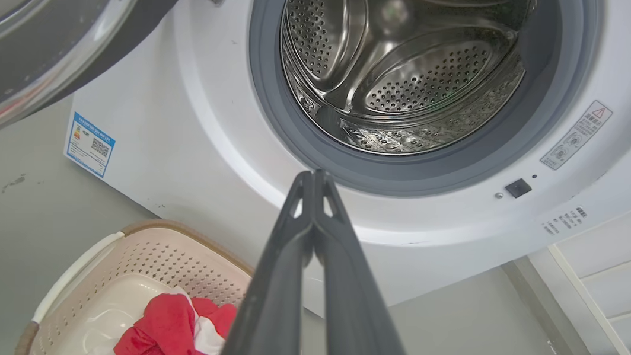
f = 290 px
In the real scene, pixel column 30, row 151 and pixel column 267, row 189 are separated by 41.0 cm, point to point.
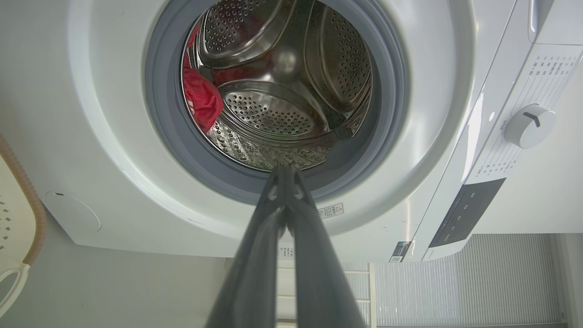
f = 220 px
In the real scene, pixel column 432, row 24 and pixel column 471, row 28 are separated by 3.8 cm, point to point.
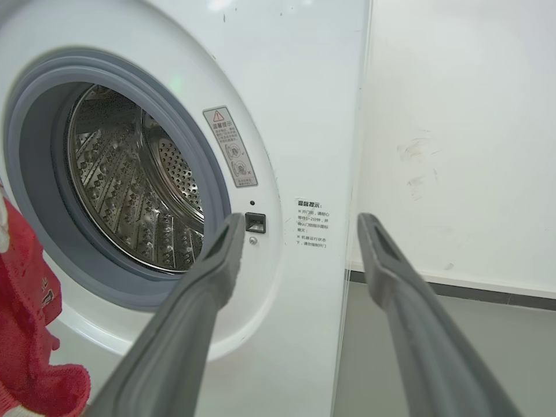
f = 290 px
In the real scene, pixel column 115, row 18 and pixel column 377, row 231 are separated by 31.7 cm, point to point.
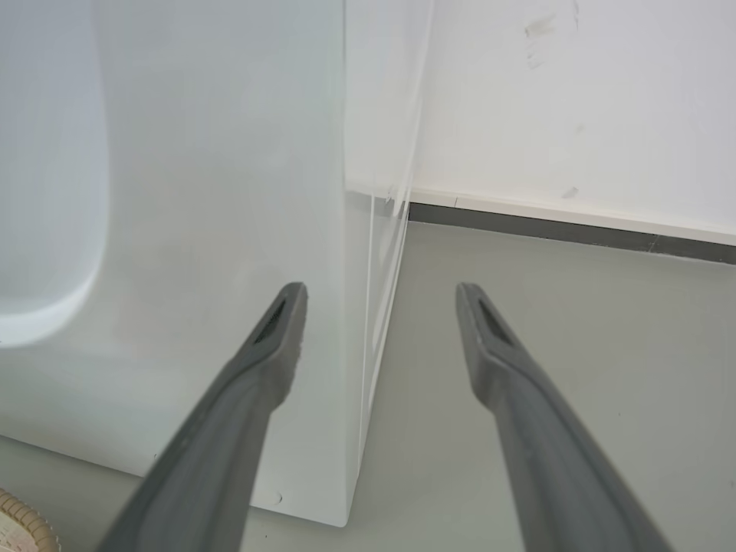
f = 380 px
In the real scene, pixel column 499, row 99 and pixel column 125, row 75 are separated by 65.4 cm, point to point.
